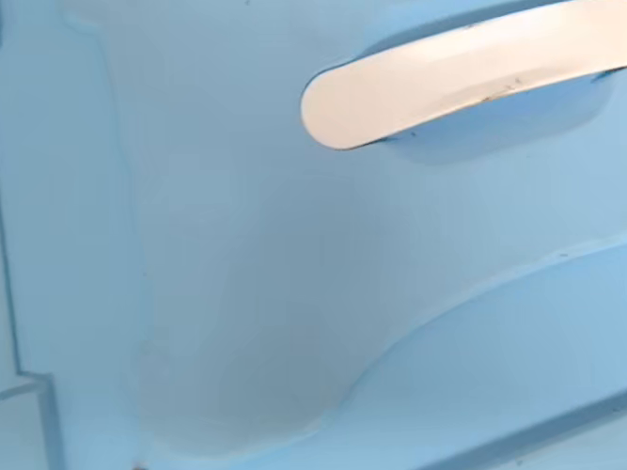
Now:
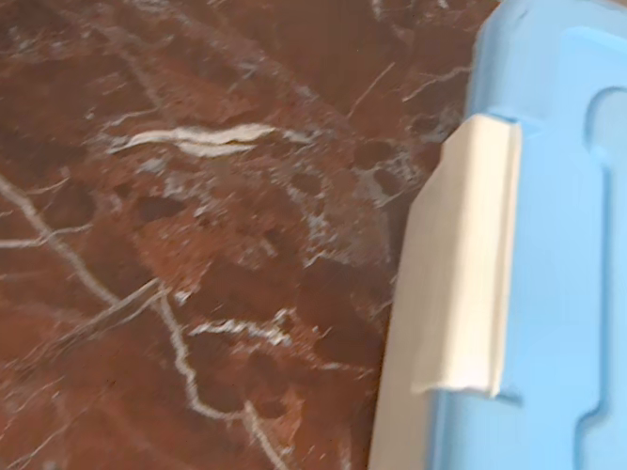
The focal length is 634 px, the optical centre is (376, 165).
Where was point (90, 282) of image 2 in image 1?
hidden
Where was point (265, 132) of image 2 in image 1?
hidden
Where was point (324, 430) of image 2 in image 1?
hidden
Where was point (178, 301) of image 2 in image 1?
hidden
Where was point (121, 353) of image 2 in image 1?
hidden
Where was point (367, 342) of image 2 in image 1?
hidden
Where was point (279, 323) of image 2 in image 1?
hidden
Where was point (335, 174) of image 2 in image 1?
hidden
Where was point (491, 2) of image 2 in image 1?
out of view
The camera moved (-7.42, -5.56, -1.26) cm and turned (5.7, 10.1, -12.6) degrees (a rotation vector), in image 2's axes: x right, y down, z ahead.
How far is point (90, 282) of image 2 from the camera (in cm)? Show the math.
Match in image 1: hidden, so can't triangulate
Estimated depth ~ 34.5 cm
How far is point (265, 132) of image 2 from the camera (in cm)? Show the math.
Match in image 1: hidden, so can't triangulate
Estimated depth ~ 40.8 cm
